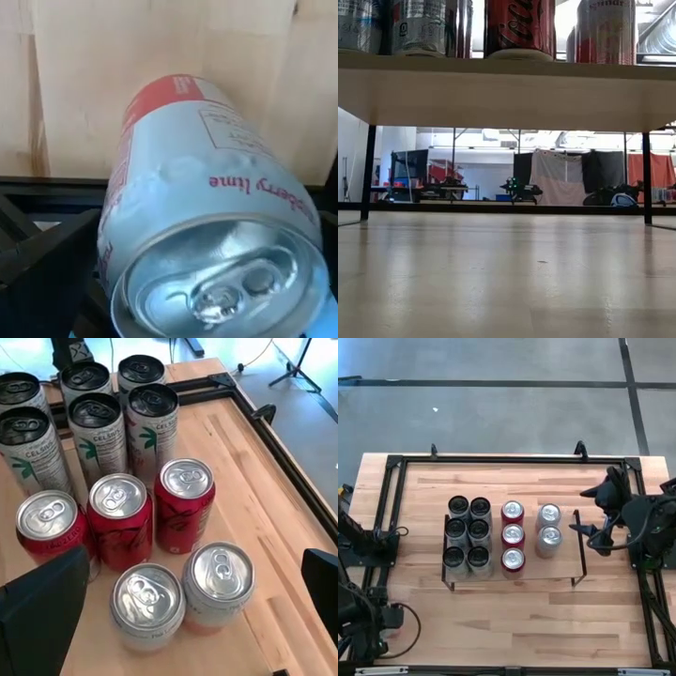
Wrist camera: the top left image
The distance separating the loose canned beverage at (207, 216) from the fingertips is 4.2 cm.
